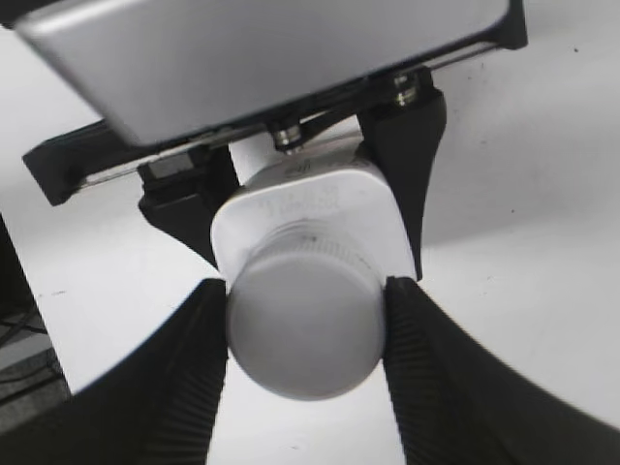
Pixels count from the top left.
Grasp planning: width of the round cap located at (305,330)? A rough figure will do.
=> 4 cm wide.
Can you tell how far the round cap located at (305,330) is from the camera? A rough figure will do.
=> It's roughly 11 cm from the lens.
